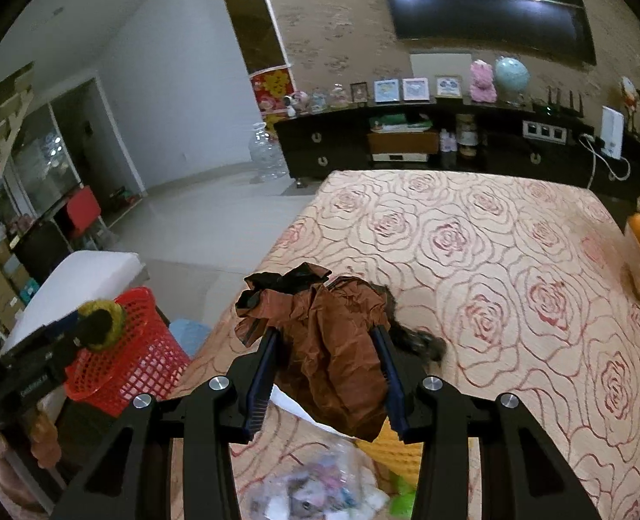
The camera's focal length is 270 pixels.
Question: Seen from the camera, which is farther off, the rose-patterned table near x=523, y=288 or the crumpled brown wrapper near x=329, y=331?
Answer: The rose-patterned table

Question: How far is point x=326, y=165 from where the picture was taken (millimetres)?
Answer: 1410 mm

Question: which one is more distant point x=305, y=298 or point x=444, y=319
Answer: Point x=444, y=319

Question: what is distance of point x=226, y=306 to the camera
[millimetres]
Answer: 966 mm

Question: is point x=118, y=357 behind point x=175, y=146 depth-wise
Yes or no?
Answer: No

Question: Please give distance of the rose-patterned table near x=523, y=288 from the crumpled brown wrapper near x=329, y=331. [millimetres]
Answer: 280 mm

